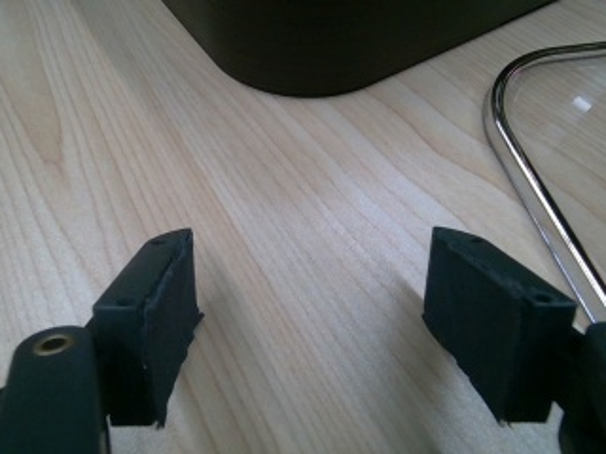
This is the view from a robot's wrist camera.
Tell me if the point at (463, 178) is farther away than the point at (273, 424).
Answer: yep
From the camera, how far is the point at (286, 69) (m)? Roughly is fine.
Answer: 0.14 m
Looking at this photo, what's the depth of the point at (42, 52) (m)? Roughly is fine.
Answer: 0.15 m
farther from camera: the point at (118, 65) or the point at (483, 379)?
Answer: the point at (118, 65)
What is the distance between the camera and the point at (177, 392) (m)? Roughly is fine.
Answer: 0.09 m
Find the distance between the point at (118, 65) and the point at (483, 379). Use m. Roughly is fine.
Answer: 0.16 m
